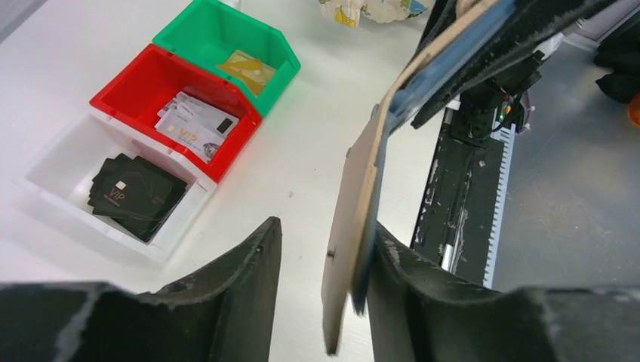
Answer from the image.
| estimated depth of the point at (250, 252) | 0.10 m |
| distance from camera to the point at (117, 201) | 0.42 m |
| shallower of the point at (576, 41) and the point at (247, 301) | The point at (247, 301) |
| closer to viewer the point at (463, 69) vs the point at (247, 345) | The point at (247, 345) |
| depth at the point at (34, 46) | 0.51 m |
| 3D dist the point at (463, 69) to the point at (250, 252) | 0.11 m |
